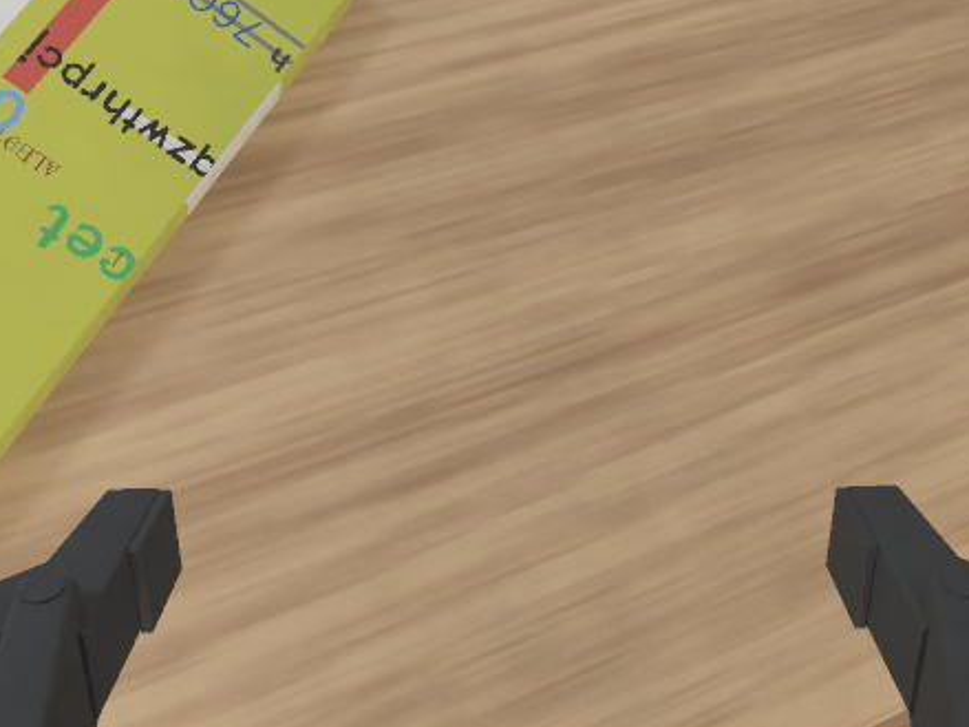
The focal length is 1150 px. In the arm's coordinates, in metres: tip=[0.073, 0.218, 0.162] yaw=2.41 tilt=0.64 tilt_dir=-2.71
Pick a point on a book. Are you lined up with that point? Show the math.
Book: pixel (12, 142)
Going straight down, the gripper lands at: (333, 544)
Gap right in the picture ≈ -0.087 m
Gap up in the picture ≈ 0.103 m
Picture right, in the arm's axes = (cos(yaw), sin(yaw)) = (cos(2.41), sin(2.41)) = (-0.744, 0.668)
Picture up, in the arm's axes = (-sin(yaw), cos(yaw)) = (-0.668, -0.744)
Move = gap right × picture right + gap up × picture up = -0.087 × (-0.744, 0.668) + 0.103 × (-0.668, -0.744) = (-0.004, -0.135) m
New position = tip + move = (0.073, 0.218) + (-0.004, -0.135) = (0.069, 0.083) m
Length of the move = √((-0.004)² + (-0.135)²) = 0.135 m
Lined up (within 0.02 m)? 0.135 ≥ 0.02, so no
